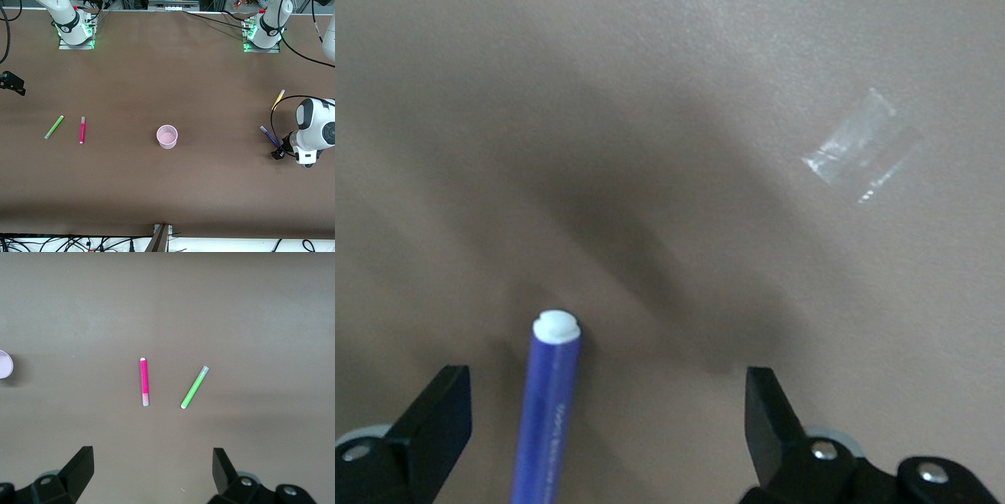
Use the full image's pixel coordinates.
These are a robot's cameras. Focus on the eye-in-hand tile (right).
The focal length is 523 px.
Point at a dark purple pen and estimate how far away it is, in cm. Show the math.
Location: (549, 410)
Edge pixels: (521, 404), (568, 411)
Span in the image = √((568 − 521)² + (411 − 404)²) = 48 px
Physical span ≈ 1.6 cm
Depth = focal length × physical span ÷ span in the image = 523 × 1.6 ÷ 48 = 17.4 cm
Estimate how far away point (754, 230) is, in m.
0.162
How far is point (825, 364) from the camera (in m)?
0.169
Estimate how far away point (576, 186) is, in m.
0.163
